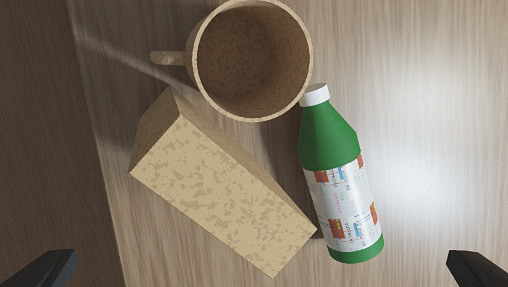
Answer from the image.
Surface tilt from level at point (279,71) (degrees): 89°
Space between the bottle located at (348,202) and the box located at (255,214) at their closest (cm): 4.0 centimetres
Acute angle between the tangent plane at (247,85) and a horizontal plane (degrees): 0°
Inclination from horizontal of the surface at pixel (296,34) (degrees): 89°
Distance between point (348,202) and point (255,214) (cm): 17.4 centimetres
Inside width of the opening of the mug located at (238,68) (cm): 8.4 centimetres
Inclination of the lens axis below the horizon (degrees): 71°
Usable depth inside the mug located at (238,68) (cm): 10.2 centimetres
